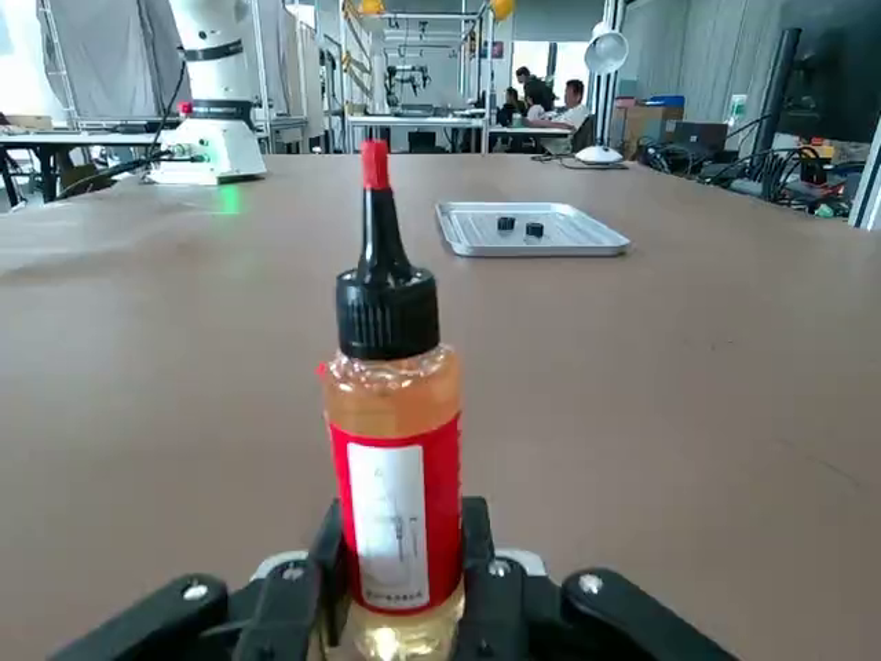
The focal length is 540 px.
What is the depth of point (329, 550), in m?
0.122
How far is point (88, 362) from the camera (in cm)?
32.4
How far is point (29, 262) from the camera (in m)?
0.516
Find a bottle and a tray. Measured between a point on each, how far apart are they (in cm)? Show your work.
Bottle: pixel (390, 384), depth ≈ 11.1 cm
Tray: pixel (470, 223), depth ≈ 69.6 cm
Offset in the image plane ≈ 16.0 cm
Depth offset = 69.6 - 11.1 = 58.5 cm
Total distance = sqrt(offset in the image plane^2 + depth offset^2) = sqrt(16.0^2 + 58.5^2) = 60.6 cm
